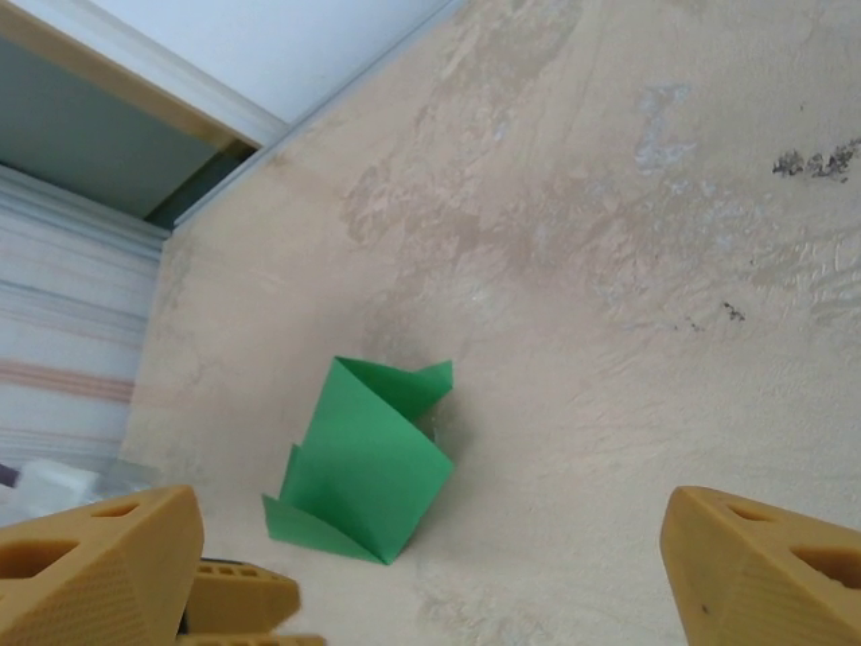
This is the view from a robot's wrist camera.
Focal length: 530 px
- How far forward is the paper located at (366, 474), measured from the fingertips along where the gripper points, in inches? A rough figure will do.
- Around 7 inches forward.
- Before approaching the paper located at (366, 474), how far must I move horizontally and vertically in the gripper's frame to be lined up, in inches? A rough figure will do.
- Move the gripper 2 inches left and 6 inches down.
